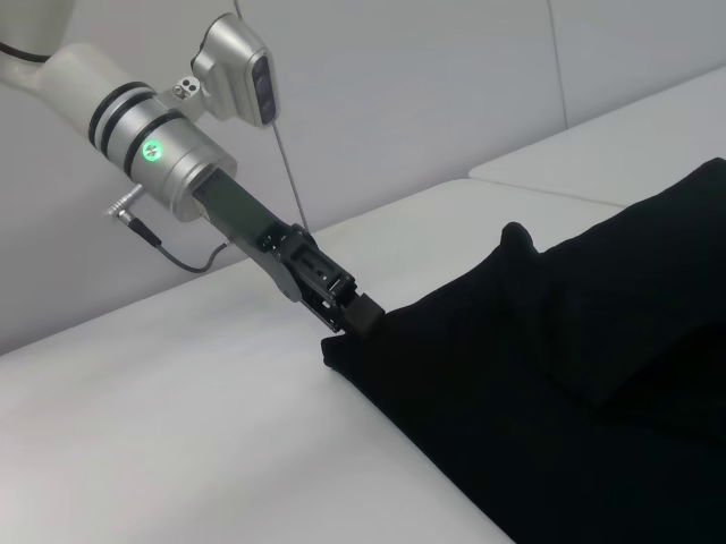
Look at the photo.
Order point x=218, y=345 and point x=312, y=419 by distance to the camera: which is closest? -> Point x=312, y=419.
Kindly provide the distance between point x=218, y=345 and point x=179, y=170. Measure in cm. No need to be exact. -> About 17 centimetres.
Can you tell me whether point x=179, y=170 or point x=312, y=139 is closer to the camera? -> Point x=179, y=170.
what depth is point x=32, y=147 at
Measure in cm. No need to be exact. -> About 68 centimetres.
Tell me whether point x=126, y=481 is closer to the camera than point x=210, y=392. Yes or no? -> Yes.
